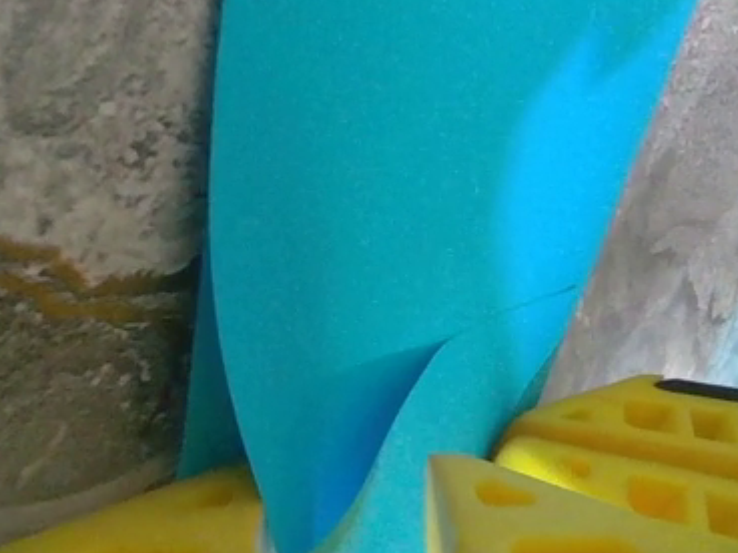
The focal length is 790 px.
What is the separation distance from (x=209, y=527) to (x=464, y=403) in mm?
64

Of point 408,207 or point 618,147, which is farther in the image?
point 618,147

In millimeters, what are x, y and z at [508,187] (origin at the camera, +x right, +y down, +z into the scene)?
(20, -13, 113)

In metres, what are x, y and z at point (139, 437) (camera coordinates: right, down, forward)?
(-0.024, 0.017, 0.083)

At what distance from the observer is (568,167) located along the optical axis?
0.407 feet

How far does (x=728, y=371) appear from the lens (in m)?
0.343

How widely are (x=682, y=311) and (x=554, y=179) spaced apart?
13.5 centimetres

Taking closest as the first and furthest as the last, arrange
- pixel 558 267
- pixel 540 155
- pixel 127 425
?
1. pixel 127 425
2. pixel 540 155
3. pixel 558 267

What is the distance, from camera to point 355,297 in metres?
0.095

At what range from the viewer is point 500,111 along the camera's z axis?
10.2cm

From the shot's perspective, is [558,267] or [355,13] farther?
[558,267]

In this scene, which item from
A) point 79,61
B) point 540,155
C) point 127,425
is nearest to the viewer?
point 79,61

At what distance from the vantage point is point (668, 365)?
25.2 centimetres

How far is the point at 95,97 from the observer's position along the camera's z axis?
0.061 metres

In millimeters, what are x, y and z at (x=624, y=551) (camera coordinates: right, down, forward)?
(22, 24, 71)

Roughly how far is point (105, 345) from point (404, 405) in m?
0.052

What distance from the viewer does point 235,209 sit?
2.97 inches

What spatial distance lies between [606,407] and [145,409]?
0.351 ft

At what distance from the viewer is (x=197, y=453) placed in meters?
0.087

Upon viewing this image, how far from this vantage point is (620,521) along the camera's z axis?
7.4 cm

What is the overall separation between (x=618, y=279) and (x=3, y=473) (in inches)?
5.56

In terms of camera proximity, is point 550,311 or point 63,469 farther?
point 550,311

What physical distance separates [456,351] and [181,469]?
1.89 inches
